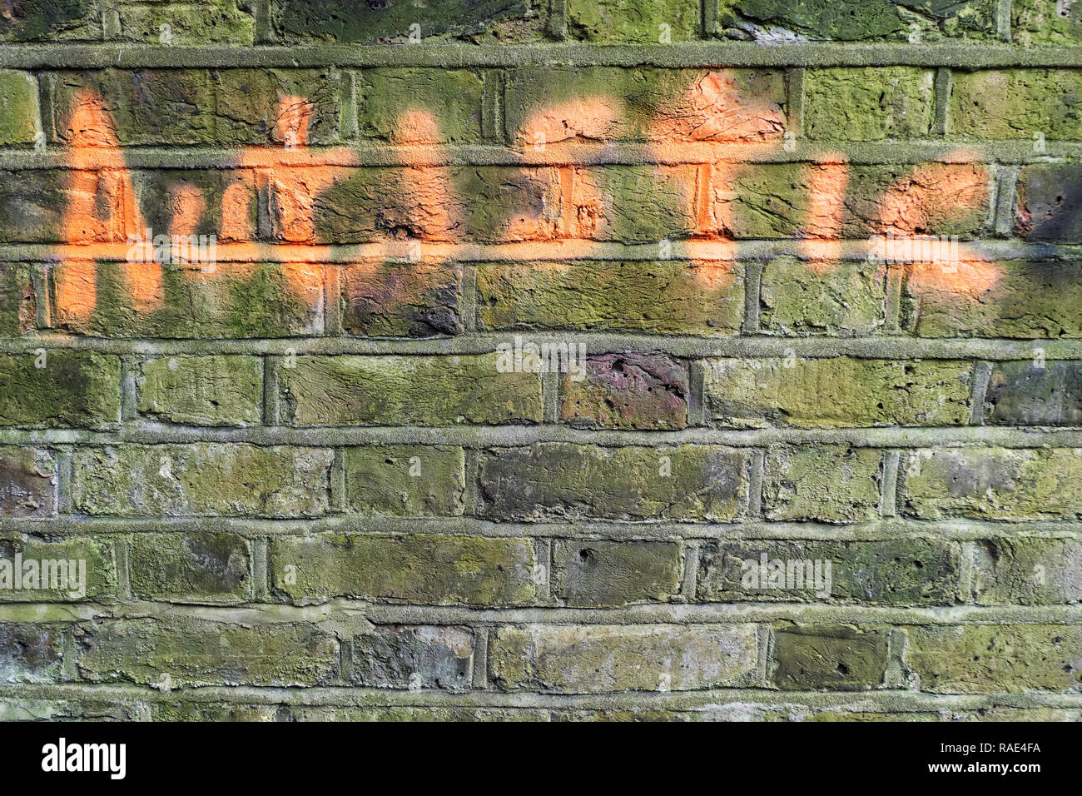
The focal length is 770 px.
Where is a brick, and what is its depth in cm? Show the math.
Position in the image: (199, 104)
Opposite edges: (57, 104), (335, 106)
Span in pixels = √((335 − 57)² + (106 − 104)²) = 278 px
Real span ≈ 22.0 cm
Depth = focal length × real span / span in pixels = 770 × 22.0 / 278 = 60.9 cm
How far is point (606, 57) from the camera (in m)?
0.597
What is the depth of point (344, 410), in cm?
62.7
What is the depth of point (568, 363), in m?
0.624
